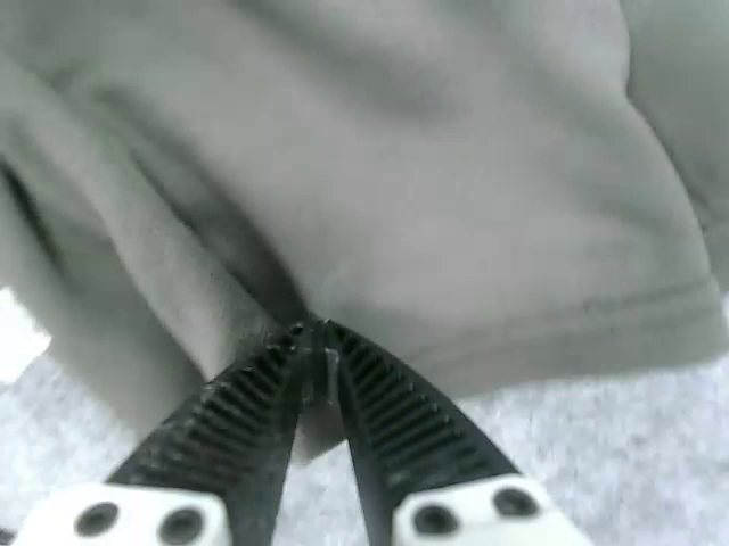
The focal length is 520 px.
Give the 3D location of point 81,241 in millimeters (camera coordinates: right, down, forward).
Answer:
(-78, -7, 147)

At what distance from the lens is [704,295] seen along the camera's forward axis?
139mm

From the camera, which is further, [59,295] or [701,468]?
[701,468]

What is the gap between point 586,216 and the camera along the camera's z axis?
13.7 centimetres

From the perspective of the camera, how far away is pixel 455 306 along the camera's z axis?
5.87 inches

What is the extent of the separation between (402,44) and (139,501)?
10.3cm

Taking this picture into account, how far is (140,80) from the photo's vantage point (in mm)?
125

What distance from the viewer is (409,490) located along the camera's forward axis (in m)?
0.081

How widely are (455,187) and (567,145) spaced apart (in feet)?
0.094

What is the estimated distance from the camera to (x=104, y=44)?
12.2 centimetres

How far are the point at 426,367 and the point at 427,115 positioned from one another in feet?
0.249

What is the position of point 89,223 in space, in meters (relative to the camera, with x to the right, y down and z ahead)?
(-0.074, -0.012, 0.144)

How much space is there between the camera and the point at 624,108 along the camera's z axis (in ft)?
0.398

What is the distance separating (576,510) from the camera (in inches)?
7.87

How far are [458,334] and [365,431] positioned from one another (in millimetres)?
65

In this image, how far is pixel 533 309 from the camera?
14.9 centimetres

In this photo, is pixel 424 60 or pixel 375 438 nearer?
pixel 375 438

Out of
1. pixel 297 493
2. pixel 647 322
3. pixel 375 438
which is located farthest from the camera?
pixel 297 493

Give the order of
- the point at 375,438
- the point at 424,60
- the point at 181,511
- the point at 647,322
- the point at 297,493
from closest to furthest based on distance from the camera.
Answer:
the point at 181,511 → the point at 375,438 → the point at 424,60 → the point at 647,322 → the point at 297,493

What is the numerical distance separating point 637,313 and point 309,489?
137 millimetres

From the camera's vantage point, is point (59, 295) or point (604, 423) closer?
point (59, 295)

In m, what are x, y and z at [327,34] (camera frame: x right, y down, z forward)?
(-0.007, -0.053, 0.118)

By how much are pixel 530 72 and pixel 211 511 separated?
11.0 centimetres
